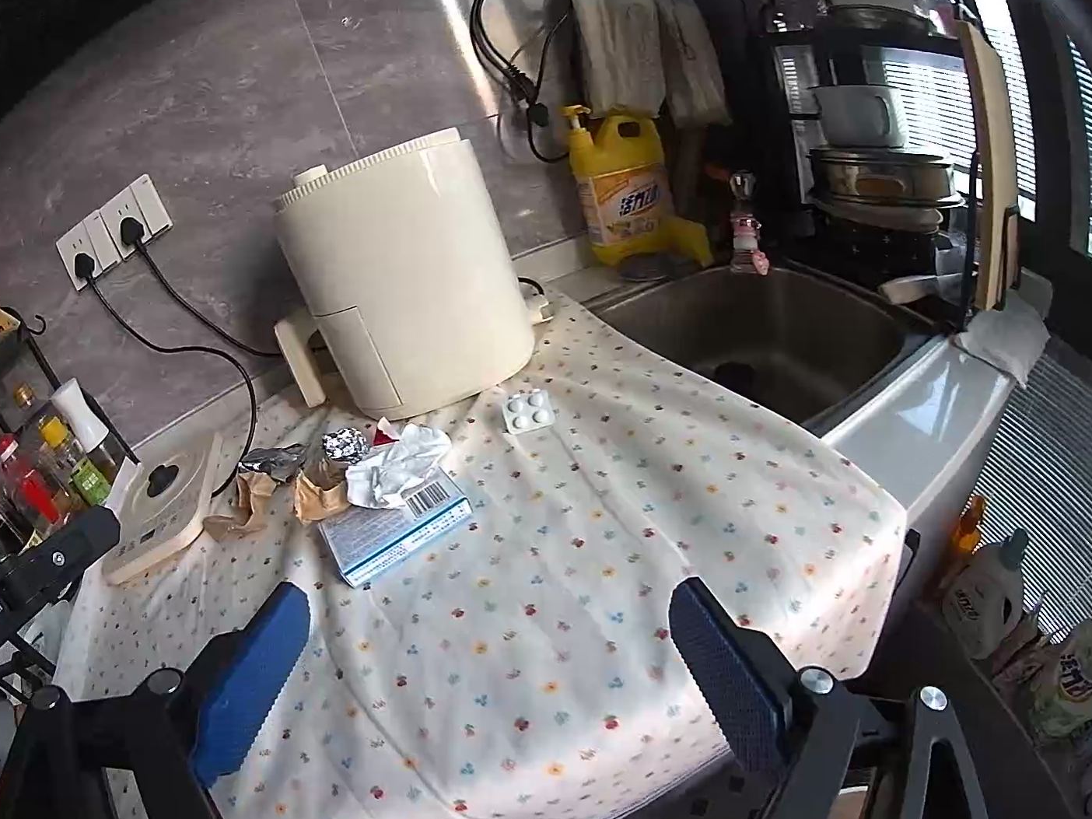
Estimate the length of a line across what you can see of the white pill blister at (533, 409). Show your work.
Actual span ≈ 4.3 cm
Endpoints: (502, 418), (551, 405)
Span in pixels = √((551 - 502)² + (418 - 405)²) = 51 px
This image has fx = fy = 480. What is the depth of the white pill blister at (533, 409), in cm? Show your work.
Depth = focal length · actual span / span in pixels = 480 · 4.3 / 51 = 40.5 cm
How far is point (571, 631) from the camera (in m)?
0.256
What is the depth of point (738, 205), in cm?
46.5
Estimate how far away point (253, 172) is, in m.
0.490
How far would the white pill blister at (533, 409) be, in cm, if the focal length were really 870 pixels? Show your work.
Depth = focal length · actual span / span in pixels = 870 · 4.3 / 51 = 73.4 cm
